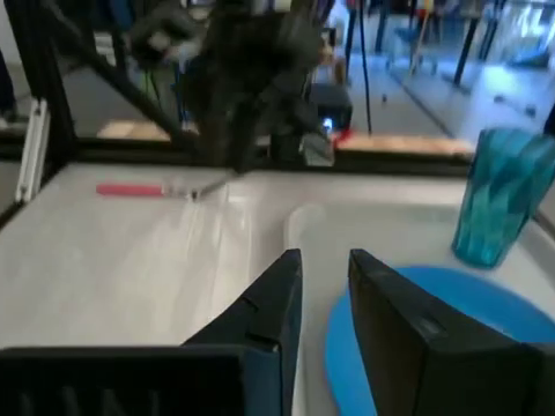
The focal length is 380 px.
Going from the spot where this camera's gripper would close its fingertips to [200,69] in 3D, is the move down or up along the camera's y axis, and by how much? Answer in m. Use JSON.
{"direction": "up", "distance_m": 0.123}

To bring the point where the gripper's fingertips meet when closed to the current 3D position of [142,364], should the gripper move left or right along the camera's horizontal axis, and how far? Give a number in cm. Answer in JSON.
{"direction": "left", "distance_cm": 2.9}

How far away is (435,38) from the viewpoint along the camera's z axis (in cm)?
450.3

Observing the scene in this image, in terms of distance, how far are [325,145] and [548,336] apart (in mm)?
432

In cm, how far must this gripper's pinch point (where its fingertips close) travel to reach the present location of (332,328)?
26.6

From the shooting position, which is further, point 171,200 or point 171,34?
point 171,200

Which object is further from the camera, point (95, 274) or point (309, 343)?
point (95, 274)

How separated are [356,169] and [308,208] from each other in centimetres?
17.8

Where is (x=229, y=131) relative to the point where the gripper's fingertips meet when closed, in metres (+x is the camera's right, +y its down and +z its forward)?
(-0.055, -0.080, 0.198)

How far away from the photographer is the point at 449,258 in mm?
478

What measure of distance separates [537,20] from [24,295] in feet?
18.92

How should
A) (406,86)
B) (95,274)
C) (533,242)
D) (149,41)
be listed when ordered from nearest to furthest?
1. (149,41)
2. (95,274)
3. (533,242)
4. (406,86)

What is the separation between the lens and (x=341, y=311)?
14.62 inches

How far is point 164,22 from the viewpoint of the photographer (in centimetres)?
25.9

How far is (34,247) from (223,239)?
0.23 meters

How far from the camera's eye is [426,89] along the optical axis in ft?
13.59

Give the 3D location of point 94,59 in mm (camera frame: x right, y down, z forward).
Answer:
(-266, -216, 559)

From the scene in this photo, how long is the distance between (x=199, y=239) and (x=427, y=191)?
0.38 m

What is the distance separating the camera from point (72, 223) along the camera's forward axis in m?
0.51

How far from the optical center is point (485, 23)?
4.43 m

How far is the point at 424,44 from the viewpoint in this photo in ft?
14.93

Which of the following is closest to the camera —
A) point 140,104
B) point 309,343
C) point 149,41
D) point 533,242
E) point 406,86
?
point 149,41

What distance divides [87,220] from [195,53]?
13.09 inches

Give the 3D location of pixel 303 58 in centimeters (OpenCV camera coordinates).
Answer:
(2.1, -11.8, 29.6)

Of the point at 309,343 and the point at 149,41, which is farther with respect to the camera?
the point at 309,343

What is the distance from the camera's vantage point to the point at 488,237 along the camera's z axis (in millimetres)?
448

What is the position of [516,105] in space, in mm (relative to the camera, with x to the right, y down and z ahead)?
(2540, -1090, 3849)
